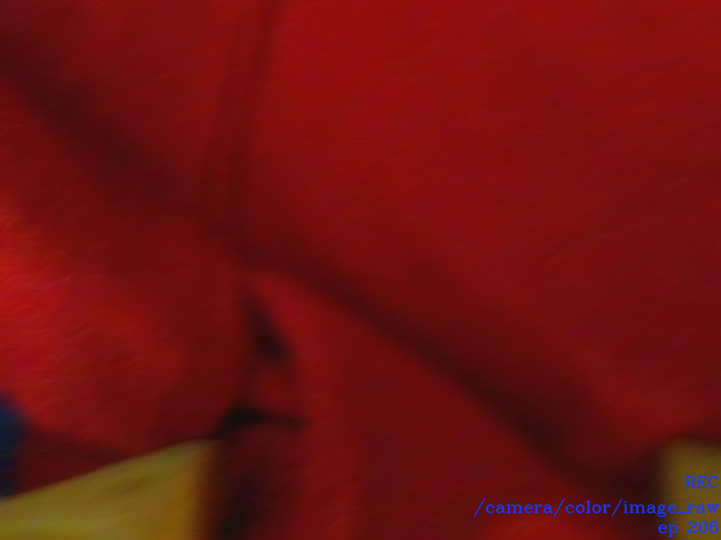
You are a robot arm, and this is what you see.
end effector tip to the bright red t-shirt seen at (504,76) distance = 2 inches
